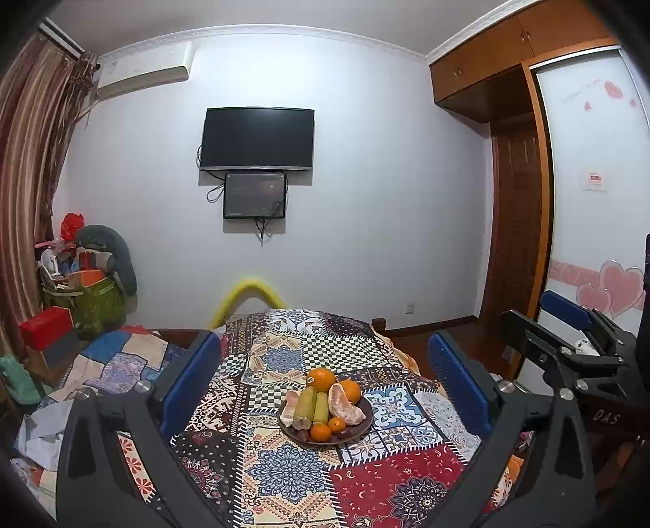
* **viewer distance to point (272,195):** 58.5in
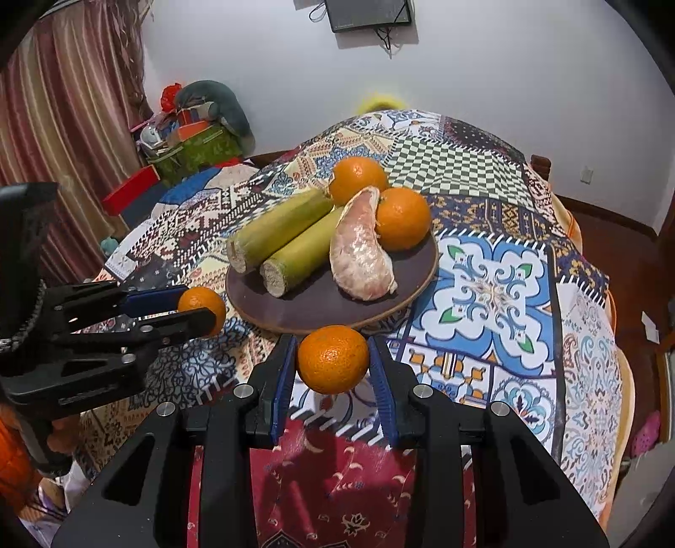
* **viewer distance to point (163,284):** 10.5in
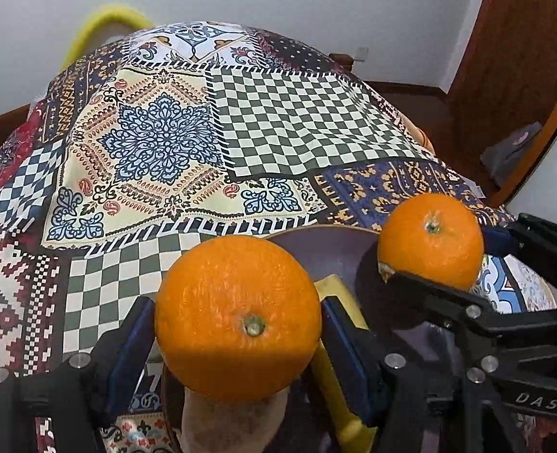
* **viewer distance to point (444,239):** 5.1in
